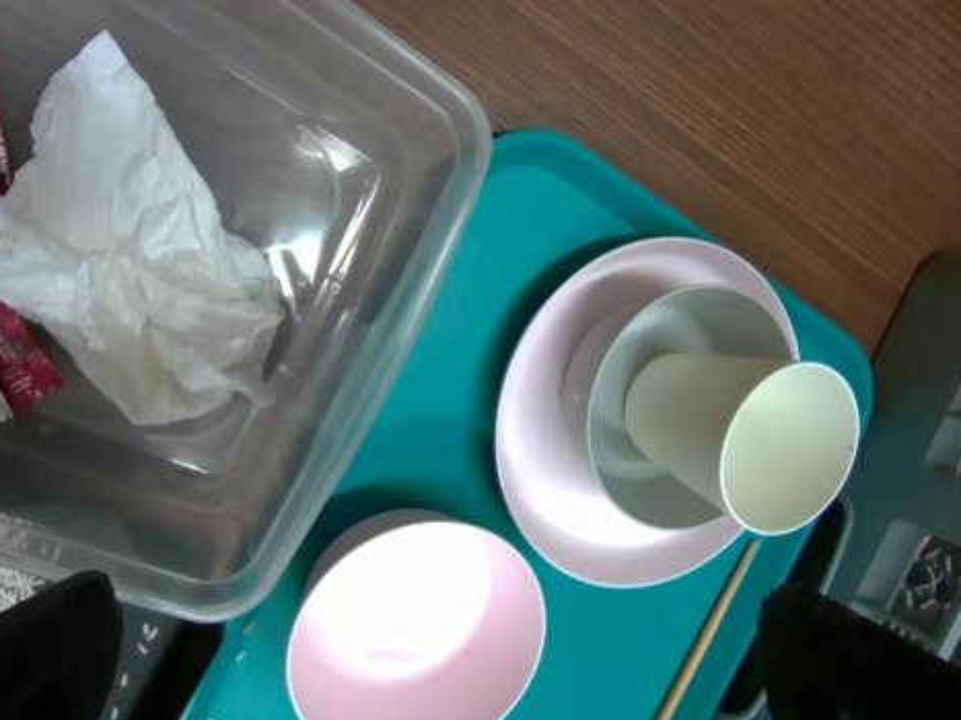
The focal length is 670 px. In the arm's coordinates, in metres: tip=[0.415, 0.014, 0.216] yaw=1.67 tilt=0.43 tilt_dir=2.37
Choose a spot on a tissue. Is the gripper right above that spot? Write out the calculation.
Tissue: at (99, 247)
Spot straight below the gripper: (277, 361)
Error right in the picture ~ -0.065 m
Error up in the picture ~ 0.050 m
Picture right, in the arm's axes = (cos(yaw), sin(yaw)) = (cos(1.67), sin(1.67)) = (-0.099, 0.995)
Picture up, in the arm's axes = (-sin(yaw), cos(yaw)) = (-0.995, -0.099)
Move = error right * picture right + error up * picture up = -0.065 * (-0.099, 0.995) + 0.050 * (-0.995, -0.099) = (-0.043, -0.070) m
Target = tip + move = (0.415, 0.014) + (-0.043, -0.070) = (0.372, -0.056) m
Distance to move = sqrt((-0.043)**2 + (-0.070)**2) = 0.082 m
Lined up (within 0.02 m)? 0.082 >= 0.02, so no
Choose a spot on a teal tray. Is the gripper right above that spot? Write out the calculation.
Teal tray: at (560, 206)
Spot straight below the gripper: (277, 361)
Error right in the picture ~ 0.140 m
Error up in the picture ~ 0.072 m
Picture right, in the arm's axes = (cos(yaw), sin(yaw)) = (cos(1.67), sin(1.67)) = (-0.099, 0.995)
Picture up, in the arm's axes = (-sin(yaw), cos(yaw)) = (-0.995, -0.099)
Move = error right * picture right + error up * picture up = 0.140 * (-0.099, 0.995) + 0.072 * (-0.995, -0.099) = (-0.085, 0.132) m
Target = tip + move = (0.415, 0.014) + (-0.085, 0.132) = (0.330, 0.146) m
Distance to move = sqrt((-0.085)**2 + 0.132**2) = 0.157 m
Lined up (within 0.02 m)? 0.157 >= 0.02, so no
